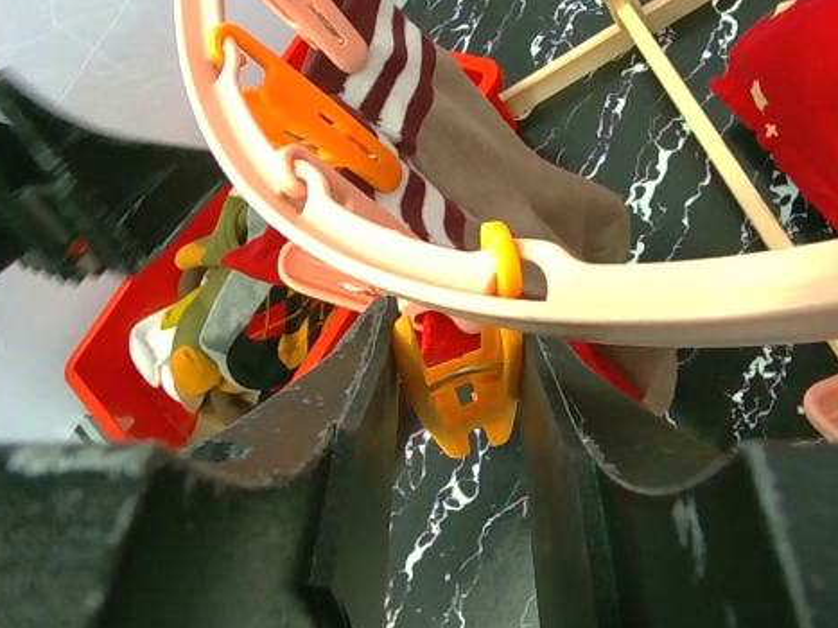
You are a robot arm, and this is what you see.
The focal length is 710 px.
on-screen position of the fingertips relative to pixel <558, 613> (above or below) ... above
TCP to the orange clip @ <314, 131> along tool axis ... 5.1 cm
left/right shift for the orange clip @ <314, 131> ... left: 3.7 cm
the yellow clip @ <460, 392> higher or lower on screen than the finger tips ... lower
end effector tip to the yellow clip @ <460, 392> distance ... 1.5 cm
